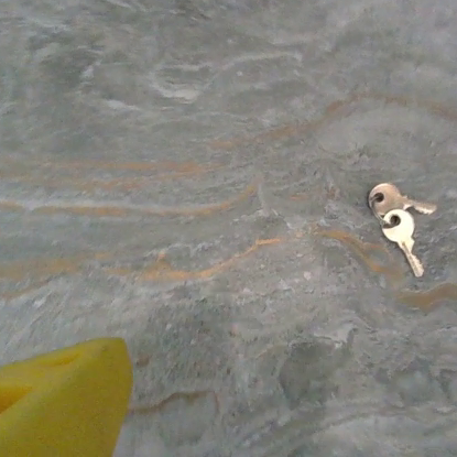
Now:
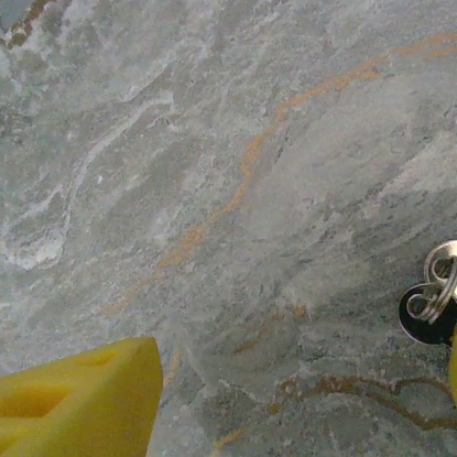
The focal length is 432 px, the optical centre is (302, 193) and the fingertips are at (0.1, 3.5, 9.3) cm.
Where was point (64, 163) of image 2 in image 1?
[219, 53]
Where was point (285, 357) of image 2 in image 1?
[314, 211]
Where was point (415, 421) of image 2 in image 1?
[369, 265]
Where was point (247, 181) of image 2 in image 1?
[326, 118]
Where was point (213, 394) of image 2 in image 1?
[265, 215]
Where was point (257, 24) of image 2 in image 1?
[359, 52]
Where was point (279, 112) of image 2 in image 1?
[355, 96]
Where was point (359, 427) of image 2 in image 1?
[341, 259]
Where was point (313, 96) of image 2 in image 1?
[374, 98]
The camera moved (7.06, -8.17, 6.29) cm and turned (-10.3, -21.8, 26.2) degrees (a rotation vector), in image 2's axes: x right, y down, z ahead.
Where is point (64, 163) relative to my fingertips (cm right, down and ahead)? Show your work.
In image 1: (219, 53)
Lens distortion: small
Without the rotation = (219, 53) rotated by (10.3, 21.8, -26.2) degrees = (306, -15)
Disparity in x = 306 − 64 = 242 px
Pixels from centre = 306 − 302 = 4 px
Depth = (focal length × move right − pixels from centre × move ahead) / disparity = (432 × 7.06 − 4 × 6.29) / 242 = (3049.92 − 25.16) / 242 = 3024.76 / 242 = 12.5 cm
Right of the camera = (x − centre x) × depth / focal length = (64 − 302) × 12.5 / 432 = -6.9 cm
Down from the camera = (y − centre y) × depth / focal length = (163 − 193) × 12.5 / 432 = -0.9 cm
Offset = (right, down, depth) − fingertips = (-6.9, -0.9, 12.5) − (0.1, 3.5, 9.3) = (-7.0, -4.4, 3.2) cm
Would closing now pinch that exact spot? no
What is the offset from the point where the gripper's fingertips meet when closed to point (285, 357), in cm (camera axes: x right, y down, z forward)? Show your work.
In image 1: (314, 211)
Lens distortion: small
Without the rotation = (314, 211) rotated by (10.3, 21.8, -26.2) degrees = (473, 85)
Disparity in y = 85 − 357 = -272 px
Pixels from centre = 85 − 193 = -108 px
Depth = (focal length × move down − pixels from centre × move ahead) / disparity = (432 × (-8.17) − (-108) × 6.29) / (-272) = (-3529.44 − (-679.32)) / (-272) = -2850.12 / (-272) = 10.5 cm
Right of the camera = (x − centre x) × depth / focal length = (285 − 302) × 10.5 / 432 = -0.4 cm
Down from the camera = (y − centre y) × depth / focal length = (357 − 193) × 10.5 / 432 = 4.0 cm
Offset = (right, down, depth) − fingertips = (-0.4, 4.0, 10.5) − (0.1, 3.5, 9.3) = (-0.5, 0.5, 1.2) cm
Would closing now pinch that exact spot? maybe
